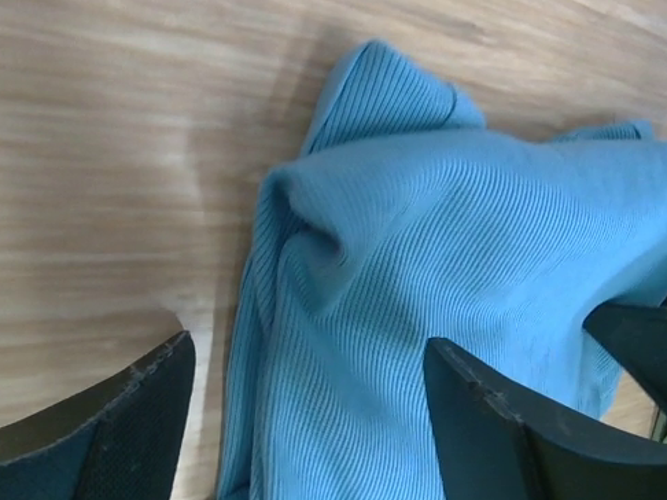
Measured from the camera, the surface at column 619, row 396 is 310 millimetres away.
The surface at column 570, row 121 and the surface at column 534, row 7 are 49 millimetres apart.
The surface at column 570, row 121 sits 215 millimetres from the camera.
